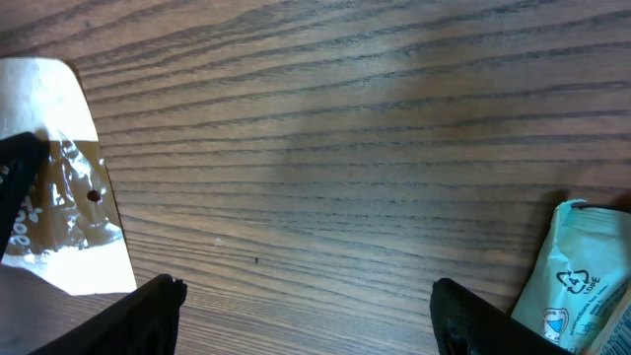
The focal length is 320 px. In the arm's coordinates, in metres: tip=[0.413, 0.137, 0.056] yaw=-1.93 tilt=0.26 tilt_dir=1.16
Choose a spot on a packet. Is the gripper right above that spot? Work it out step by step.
Packet: pixel (66, 246)
Spot straight below the gripper: (347, 199)
Offset right in the image ≈ -0.200 m
Offset up in the image ≈ -0.068 m
Image right, in the arm's axes = (cos(yaw), sin(yaw)) = (cos(-1.93), sin(-1.93)) = (-0.352, -0.936)
Image up, in the arm's axes = (-sin(yaw), cos(yaw)) = (0.936, -0.352)
Move = offset right · image right + offset up · image up = -0.200 · (-0.352, -0.936) + (-0.068) · (0.936, -0.352) = (0.007, 0.211) m
New position = tip + move = (0.413, 0.137) + (0.007, 0.211) = (0.420, 0.348) m
Length of the move = √(0.007² + 0.211²) = 0.211 m
Lined up (within 0.02 m)? 0.211 ≥ 0.02, so no
